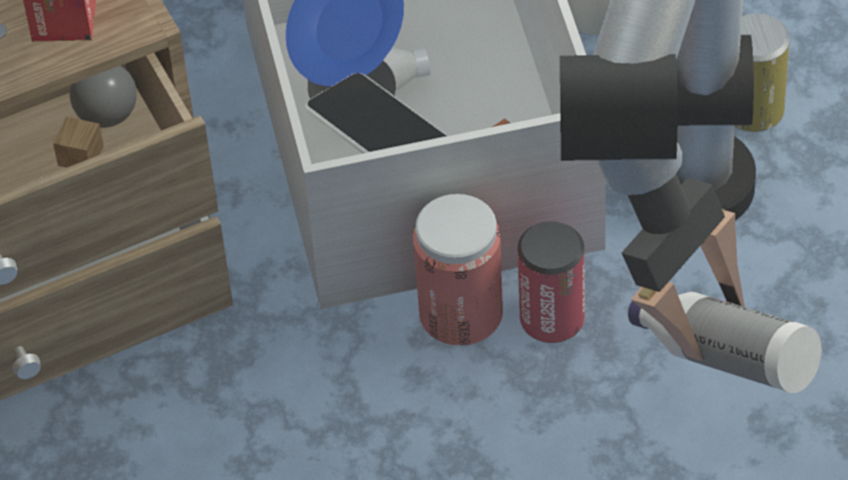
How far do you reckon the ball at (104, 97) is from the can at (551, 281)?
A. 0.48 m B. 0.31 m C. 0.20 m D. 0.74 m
A
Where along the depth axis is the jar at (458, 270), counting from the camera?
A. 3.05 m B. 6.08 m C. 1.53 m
A
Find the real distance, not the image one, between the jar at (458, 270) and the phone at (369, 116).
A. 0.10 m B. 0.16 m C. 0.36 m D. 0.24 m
D
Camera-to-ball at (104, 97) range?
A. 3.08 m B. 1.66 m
A
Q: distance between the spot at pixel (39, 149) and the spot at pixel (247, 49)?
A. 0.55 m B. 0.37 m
B
